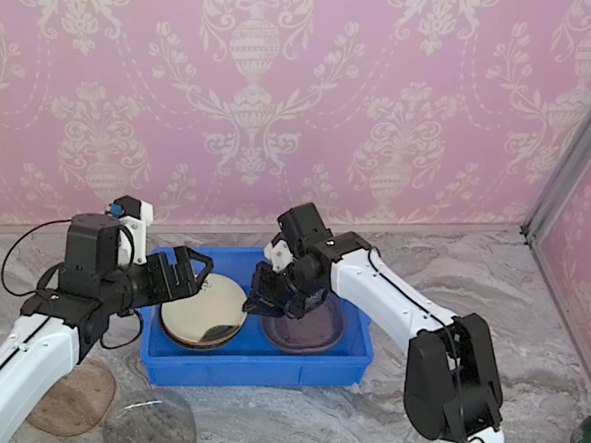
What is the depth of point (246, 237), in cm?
123.3
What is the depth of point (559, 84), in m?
1.021
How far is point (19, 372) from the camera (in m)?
0.546
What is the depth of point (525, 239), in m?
1.255
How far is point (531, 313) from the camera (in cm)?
110.5
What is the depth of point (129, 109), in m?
1.057
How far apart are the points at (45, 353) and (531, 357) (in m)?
0.855
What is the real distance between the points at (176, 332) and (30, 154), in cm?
44.6
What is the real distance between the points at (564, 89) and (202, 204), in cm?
67.9
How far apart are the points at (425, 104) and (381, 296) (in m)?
0.486
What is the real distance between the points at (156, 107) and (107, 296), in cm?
46.8
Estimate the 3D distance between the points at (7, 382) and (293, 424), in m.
0.546
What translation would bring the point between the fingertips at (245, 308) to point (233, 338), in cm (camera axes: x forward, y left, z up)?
-1.9, 2.0, -5.1
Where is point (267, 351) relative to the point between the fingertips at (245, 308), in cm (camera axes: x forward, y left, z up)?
-0.8, -3.9, -7.4
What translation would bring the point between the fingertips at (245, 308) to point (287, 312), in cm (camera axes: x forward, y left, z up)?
-10.4, -6.3, -0.3
